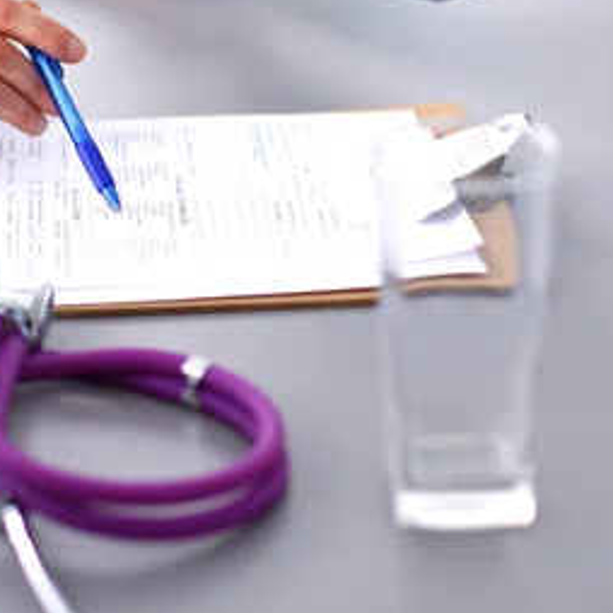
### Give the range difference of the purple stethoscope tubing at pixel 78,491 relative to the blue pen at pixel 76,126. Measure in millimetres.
About -274 mm

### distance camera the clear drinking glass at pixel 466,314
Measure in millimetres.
About 951 mm

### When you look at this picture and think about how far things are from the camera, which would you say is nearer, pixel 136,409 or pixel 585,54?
Pixel 136,409

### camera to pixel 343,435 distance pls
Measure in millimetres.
About 971 mm

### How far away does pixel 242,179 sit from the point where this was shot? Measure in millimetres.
About 1184 mm

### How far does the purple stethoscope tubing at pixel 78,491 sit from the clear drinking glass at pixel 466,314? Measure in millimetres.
About 169 mm

